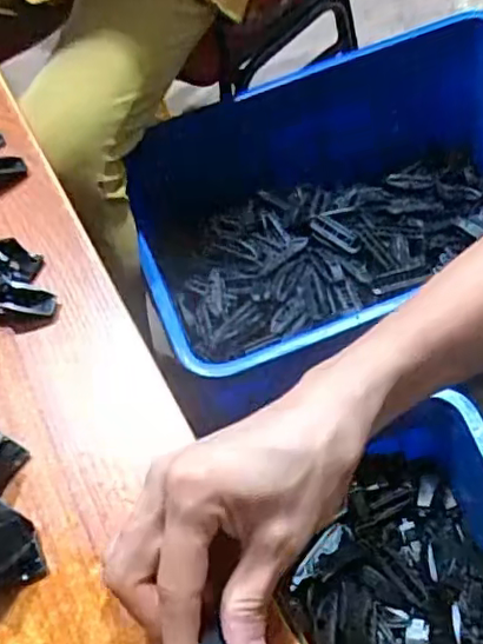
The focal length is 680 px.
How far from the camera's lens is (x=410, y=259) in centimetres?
81.2

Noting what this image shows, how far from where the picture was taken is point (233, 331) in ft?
2.538

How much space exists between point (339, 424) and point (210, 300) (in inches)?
21.68

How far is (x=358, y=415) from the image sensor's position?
268 millimetres

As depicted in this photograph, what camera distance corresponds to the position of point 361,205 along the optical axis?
0.887m

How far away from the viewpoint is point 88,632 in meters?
0.282

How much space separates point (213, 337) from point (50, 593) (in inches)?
19.60

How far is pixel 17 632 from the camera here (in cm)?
28.6

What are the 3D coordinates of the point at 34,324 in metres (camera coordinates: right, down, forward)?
(-0.116, 0.001, 0.379)

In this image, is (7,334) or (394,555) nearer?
(7,334)

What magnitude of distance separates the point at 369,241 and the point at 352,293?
0.077 meters

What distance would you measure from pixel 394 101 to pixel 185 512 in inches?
37.05

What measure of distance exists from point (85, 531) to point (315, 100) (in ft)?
2.666

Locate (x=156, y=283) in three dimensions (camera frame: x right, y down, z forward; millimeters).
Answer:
(-93, -42, 741)

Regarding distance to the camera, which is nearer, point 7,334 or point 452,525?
point 7,334

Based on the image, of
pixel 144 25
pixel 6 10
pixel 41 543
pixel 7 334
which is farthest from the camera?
pixel 6 10

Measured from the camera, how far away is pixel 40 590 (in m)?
0.295

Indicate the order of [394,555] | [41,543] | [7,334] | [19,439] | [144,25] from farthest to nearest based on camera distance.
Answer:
1. [144,25]
2. [394,555]
3. [7,334]
4. [19,439]
5. [41,543]

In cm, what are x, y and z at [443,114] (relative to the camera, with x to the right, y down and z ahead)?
(32.1, -32.8, 110.1)

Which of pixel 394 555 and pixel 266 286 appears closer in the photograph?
pixel 394 555

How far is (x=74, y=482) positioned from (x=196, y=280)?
52.1 centimetres

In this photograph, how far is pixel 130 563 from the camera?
255 mm

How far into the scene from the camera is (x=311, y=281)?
2.590 ft
